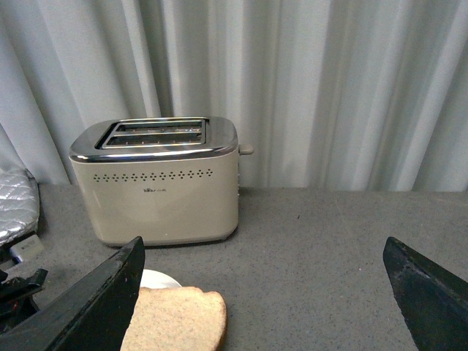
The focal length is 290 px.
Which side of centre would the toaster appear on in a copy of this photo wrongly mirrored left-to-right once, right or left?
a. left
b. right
b
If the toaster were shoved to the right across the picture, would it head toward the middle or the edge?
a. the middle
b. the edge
a
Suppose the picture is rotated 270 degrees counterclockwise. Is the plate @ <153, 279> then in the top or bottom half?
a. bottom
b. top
b
